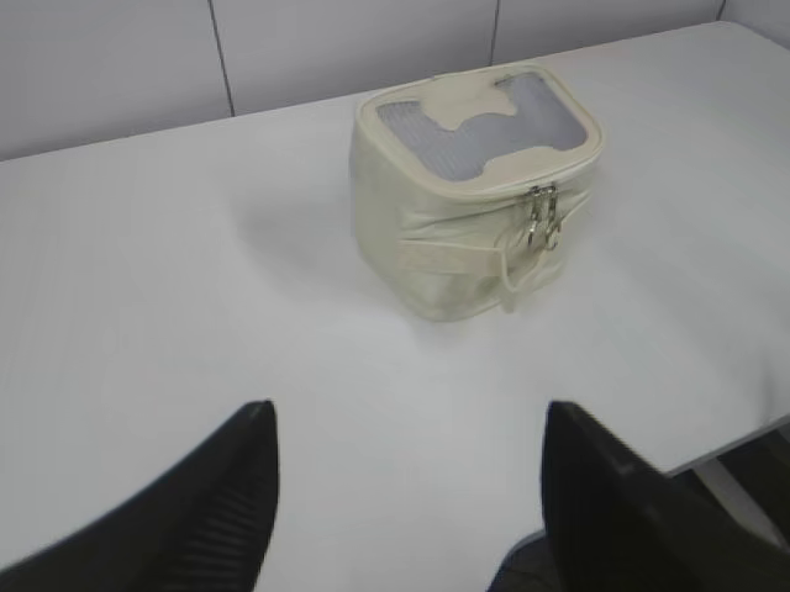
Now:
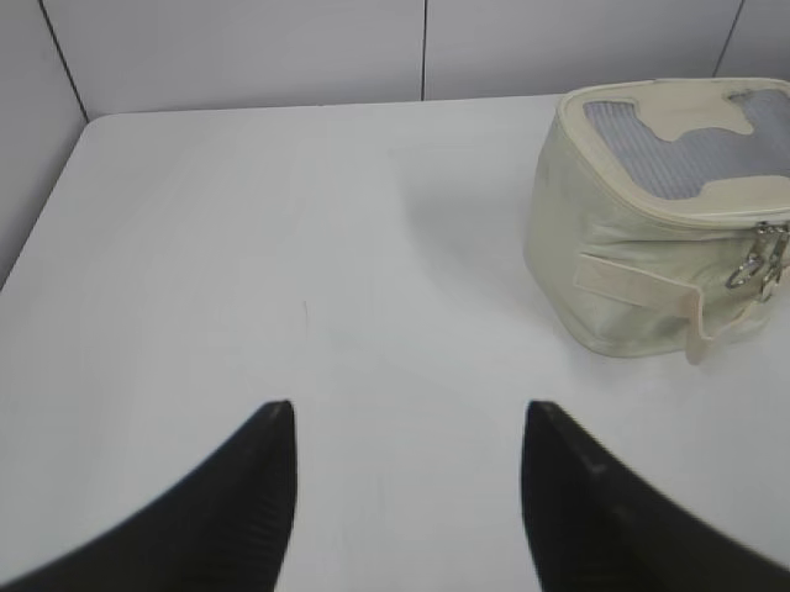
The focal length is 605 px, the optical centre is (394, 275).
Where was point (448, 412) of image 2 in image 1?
[316, 407]
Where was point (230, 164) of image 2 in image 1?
[40, 214]
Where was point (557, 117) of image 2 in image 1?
[356, 123]
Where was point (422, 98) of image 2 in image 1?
[233, 113]
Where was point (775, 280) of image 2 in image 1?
[557, 231]
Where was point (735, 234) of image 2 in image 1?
[517, 201]
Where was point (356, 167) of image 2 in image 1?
[179, 193]
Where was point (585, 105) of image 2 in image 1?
[378, 109]
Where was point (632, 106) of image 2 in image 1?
[417, 104]
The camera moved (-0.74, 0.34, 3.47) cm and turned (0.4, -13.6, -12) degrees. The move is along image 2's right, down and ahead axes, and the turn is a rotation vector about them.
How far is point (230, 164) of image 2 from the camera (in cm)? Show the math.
Same point in image 1: (40, 214)
Lens distortion: small
Corrected for the turn = (40, 214) rotated by (-0.4, 13.6, 12) degrees = (229, 173)
Disparity in y = 173 − 164 = 9 px, too small to triangulate
Estimated depth ≈ 63.2 cm
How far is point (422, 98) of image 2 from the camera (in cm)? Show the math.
Same point in image 1: (233, 113)
Lens distortion: small
Corrected for the turn = (233, 113) rotated by (-0.4, 13.6, 12) degrees = (415, 108)
Disparity in y = 108 − 98 = 10 px
Pixels from centre = 108 − 275 = -167 px
Depth = (focal length × move down − pixels from centre × move ahead) / disparity = (605 × 0.34 − (-167) × 3.47) / 10 = (205.7 − (-579.49)) / 10 = 785.19 / 10 = 78.5 cm
